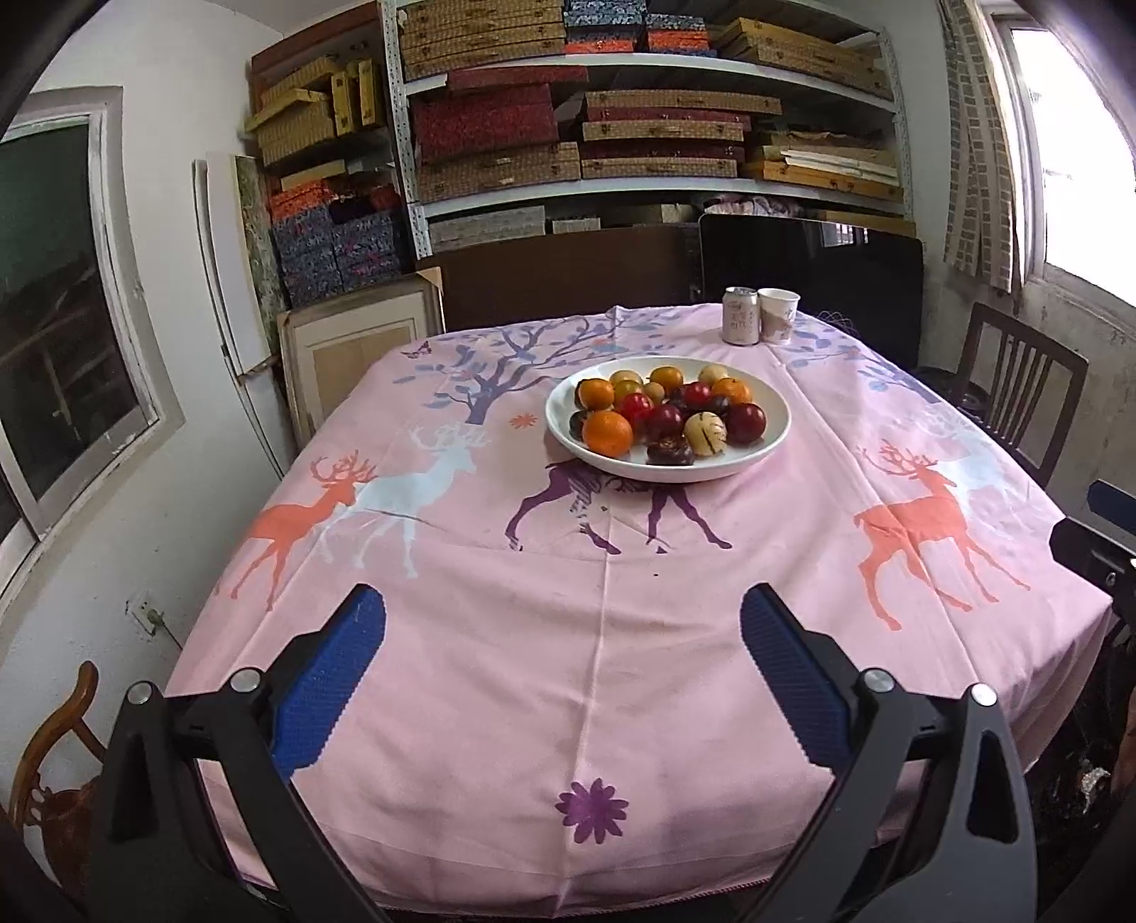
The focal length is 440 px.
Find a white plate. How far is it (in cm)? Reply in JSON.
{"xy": [561, 402], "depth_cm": 48.3}
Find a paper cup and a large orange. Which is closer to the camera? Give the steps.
Paper cup: at (779, 302), depth ≈ 60.7 cm
Large orange: at (609, 434), depth ≈ 38.8 cm
Compare the depths: 38.8 < 60.7
Closer to the camera: large orange
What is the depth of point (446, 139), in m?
1.01
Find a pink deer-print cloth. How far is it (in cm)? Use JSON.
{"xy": [561, 732], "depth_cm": 19.8}
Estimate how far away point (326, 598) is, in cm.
29.2
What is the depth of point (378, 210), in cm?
130.4
